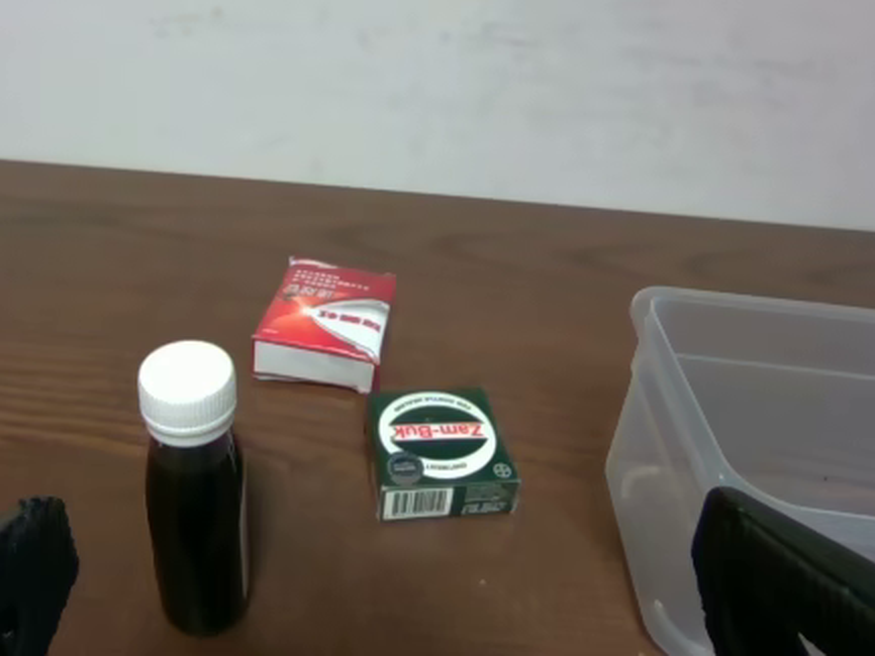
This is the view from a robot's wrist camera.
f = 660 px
Which side would I find the bottle on relative to my fingers, left or right?
In this image, the bottle sits on the gripper's left.
Should the TCP slide left or right to align with the dark green Zam-Buk box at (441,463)?
To center on the dark green Zam-Buk box, the arm must translate right.
Distance the end effector must still advance to draw level with the dark green Zam-Buk box?
The fingertips would draw level with the dark green Zam-Buk box after a forward move of 0.161 m.
